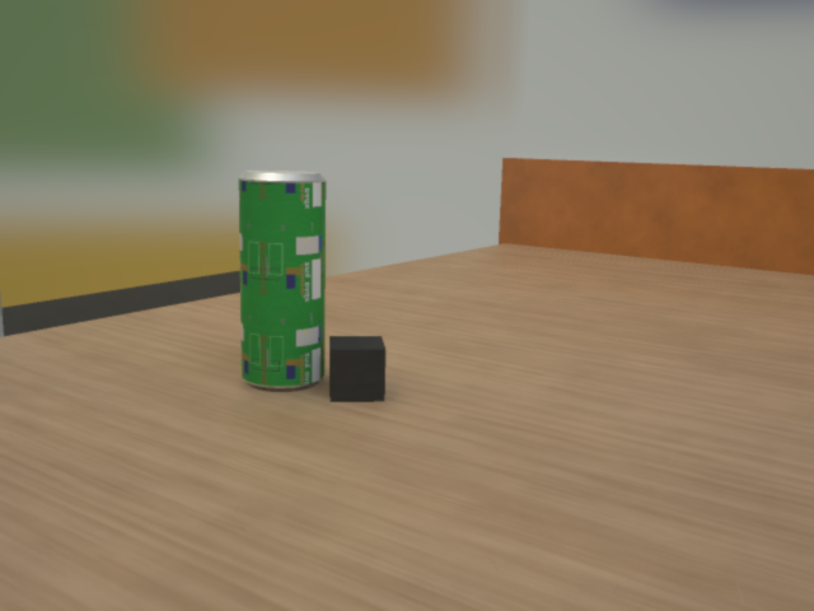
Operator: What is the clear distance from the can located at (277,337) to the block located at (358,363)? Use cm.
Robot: 0.4 cm.
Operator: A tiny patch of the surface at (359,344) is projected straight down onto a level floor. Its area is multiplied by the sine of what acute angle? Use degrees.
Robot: 88 deg.
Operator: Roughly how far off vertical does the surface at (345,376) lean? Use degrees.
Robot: 0 deg.
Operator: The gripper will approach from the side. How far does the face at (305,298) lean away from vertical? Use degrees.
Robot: 0 deg.
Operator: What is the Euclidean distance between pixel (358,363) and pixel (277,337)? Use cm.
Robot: 5.2 cm.
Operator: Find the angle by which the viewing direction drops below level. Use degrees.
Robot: 12 deg.
